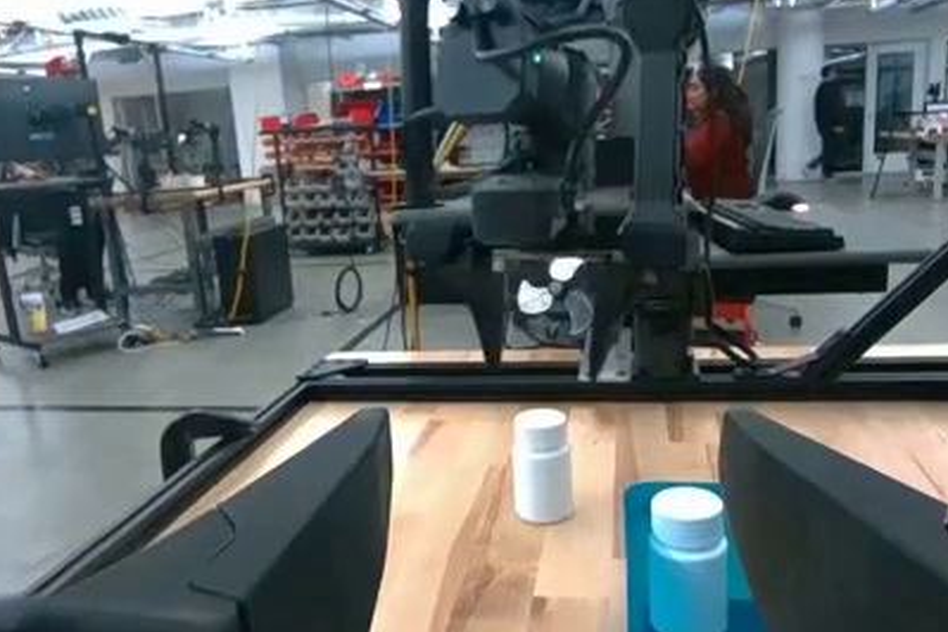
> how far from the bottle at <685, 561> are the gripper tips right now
11.8 inches
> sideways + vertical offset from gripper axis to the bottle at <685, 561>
right 3.4 inches; down 7.5 inches
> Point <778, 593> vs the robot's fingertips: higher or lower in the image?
lower
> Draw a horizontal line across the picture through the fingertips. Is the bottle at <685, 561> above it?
no
